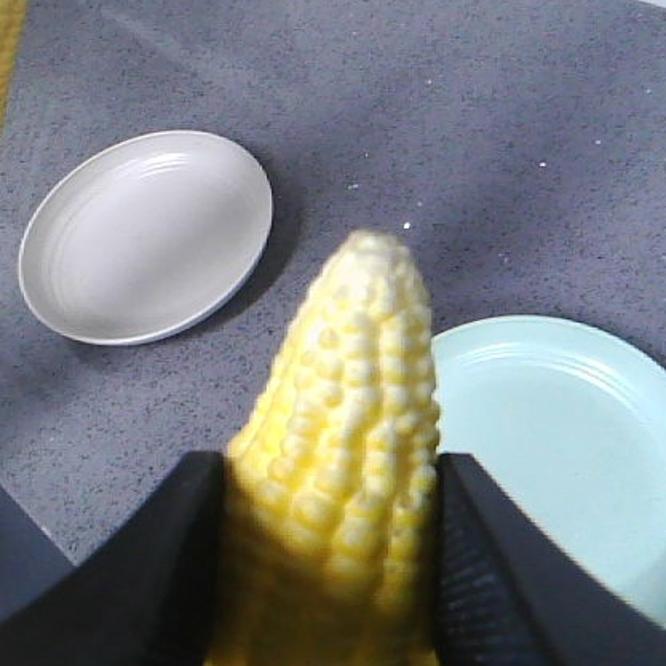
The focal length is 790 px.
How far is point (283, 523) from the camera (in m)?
0.102
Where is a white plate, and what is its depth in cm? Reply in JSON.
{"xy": [152, 233], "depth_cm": 61.4}
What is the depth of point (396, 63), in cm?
67.0
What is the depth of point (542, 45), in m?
0.641
